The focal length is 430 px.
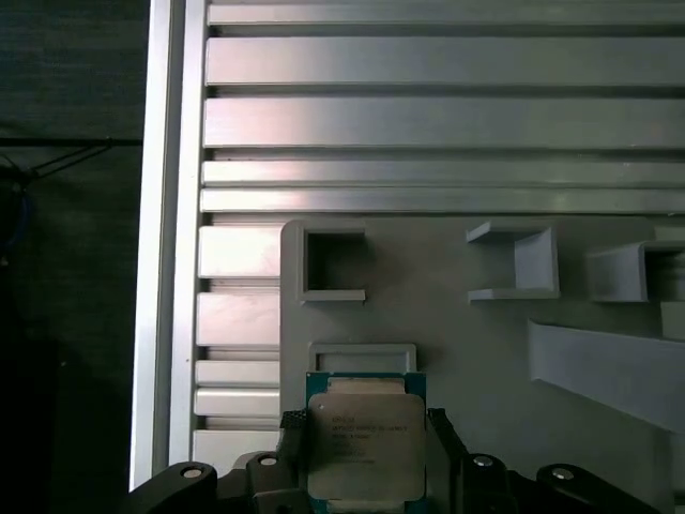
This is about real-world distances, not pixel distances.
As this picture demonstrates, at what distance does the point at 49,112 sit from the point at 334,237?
4.259 ft

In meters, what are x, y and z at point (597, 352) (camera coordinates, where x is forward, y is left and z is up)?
(0.178, -0.109, -0.039)

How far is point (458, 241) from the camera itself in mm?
246

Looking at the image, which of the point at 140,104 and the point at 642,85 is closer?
the point at 642,85

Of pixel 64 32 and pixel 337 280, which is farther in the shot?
pixel 64 32

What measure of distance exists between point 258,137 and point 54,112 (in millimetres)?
1218

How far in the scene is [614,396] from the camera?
0.550 feet

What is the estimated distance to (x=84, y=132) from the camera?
3.787 ft

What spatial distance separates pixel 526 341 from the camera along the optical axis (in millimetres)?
240

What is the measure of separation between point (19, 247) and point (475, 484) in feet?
4.433

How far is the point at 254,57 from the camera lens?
0.263 m

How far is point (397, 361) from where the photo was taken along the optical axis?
22.8 centimetres

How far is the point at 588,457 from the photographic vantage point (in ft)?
0.770

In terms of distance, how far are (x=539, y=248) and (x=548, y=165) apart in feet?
0.230

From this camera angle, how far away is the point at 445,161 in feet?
0.844

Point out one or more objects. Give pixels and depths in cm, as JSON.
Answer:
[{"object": "grey holder plate", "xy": [482, 354], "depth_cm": 24.0}, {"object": "held cpu", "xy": [364, 443], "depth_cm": 15.1}]

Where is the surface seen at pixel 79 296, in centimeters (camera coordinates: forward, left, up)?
(110.2, 68.2, -9.1)

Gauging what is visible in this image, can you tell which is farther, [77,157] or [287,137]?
[77,157]
